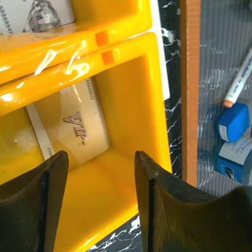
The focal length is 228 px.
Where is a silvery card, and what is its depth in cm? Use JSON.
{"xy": [30, 13], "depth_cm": 15.3}
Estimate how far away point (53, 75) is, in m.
0.10
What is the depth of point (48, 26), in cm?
16.2
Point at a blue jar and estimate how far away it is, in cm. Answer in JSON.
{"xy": [251, 160], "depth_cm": 28.8}
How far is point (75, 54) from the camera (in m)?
0.10
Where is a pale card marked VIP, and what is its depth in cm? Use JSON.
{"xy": [75, 123], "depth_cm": 19.7}
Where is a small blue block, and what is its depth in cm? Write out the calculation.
Location: (234, 120)
Opposite edges: (224, 140), (246, 104)
Size in the image = sqrt((246 - 224)^2 + (140 - 104)^2) = 42 px
Physical size ≈ 5.5 cm
Distance = focal length * physical size / size in the image = 228 * 5.5 / 42 = 29.9 cm
